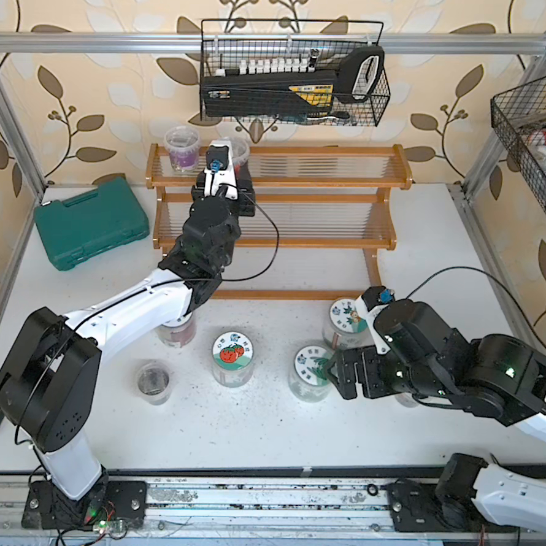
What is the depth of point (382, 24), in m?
0.882
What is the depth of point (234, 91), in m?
0.842
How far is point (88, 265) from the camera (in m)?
1.072
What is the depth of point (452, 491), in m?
0.652
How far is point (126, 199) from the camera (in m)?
1.152
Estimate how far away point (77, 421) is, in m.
0.486
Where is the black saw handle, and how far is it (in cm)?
(354, 58), 84.0 cm
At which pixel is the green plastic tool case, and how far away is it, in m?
(91, 225), 1.115 m
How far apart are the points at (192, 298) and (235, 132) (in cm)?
60.5
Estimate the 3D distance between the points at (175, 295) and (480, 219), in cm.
98.9
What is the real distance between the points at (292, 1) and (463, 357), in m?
0.715
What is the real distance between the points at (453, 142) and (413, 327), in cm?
81.4
